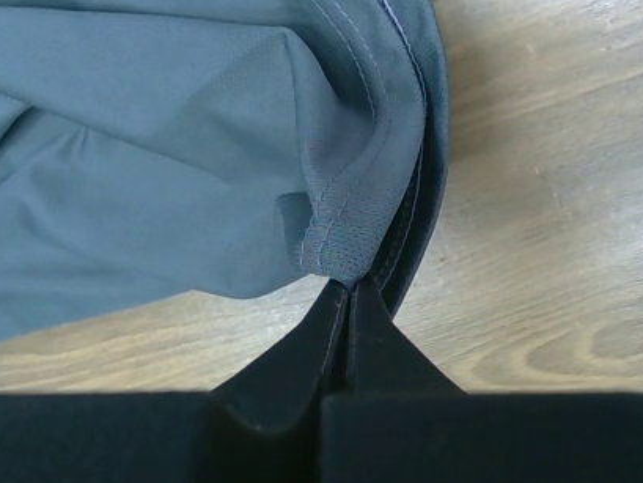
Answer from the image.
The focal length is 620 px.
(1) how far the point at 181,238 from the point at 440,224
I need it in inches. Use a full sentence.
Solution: The actual distance between the point at 181,238 and the point at 440,224 is close to 3.9 in.
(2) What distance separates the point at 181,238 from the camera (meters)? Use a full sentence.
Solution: The point at 181,238 has a depth from the camera of 0.242 m.
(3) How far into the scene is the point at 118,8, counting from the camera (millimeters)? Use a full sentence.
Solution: The range from the camera to the point at 118,8 is 222 mm.
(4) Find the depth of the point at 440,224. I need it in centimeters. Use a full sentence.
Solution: The point at 440,224 sits 21.8 cm from the camera.
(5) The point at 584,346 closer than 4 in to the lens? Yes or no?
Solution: no
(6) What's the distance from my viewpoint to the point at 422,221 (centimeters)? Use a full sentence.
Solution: In camera coordinates, the point at 422,221 has a depth of 18.6 cm.
